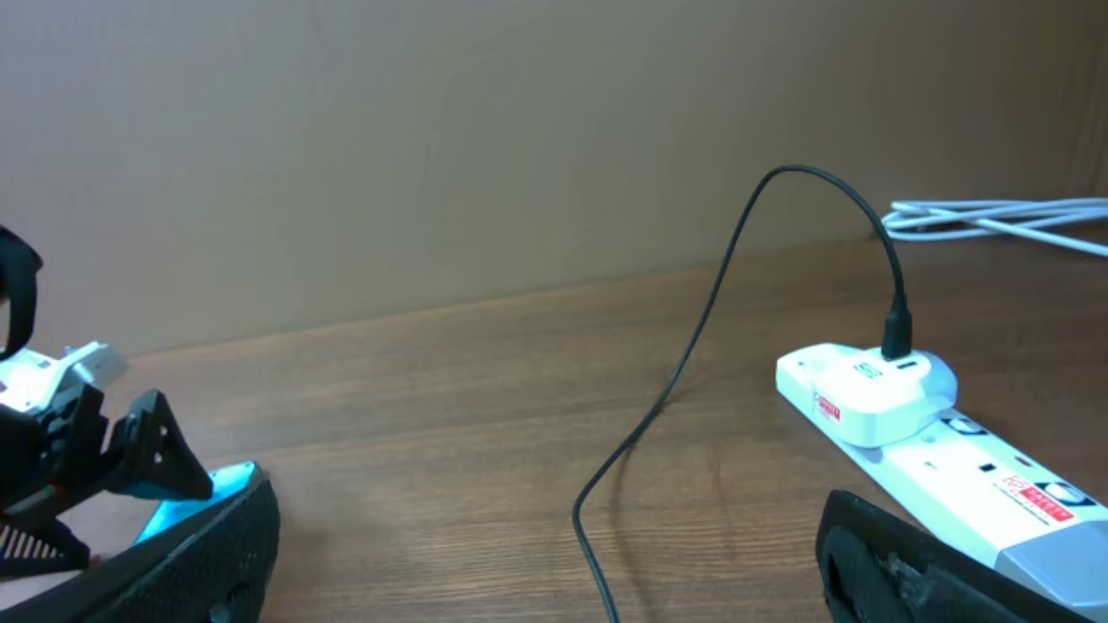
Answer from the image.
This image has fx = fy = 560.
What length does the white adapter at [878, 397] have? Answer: Estimated 0.102 m.
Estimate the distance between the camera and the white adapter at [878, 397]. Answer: It's about 0.291 m away.
